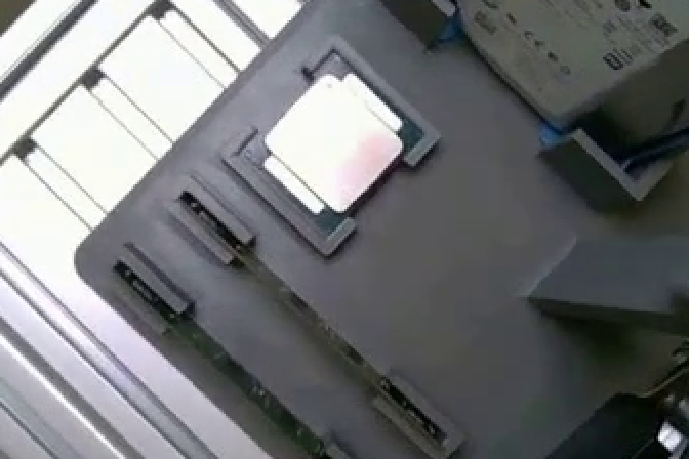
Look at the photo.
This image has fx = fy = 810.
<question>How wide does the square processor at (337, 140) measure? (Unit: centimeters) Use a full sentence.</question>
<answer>From the image, the width of the square processor at (337, 140) is estimated at 4.8 cm.</answer>
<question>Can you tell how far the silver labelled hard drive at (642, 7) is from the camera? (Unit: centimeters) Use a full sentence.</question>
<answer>The distance between the lens and the silver labelled hard drive at (642, 7) is 21.6 cm.</answer>
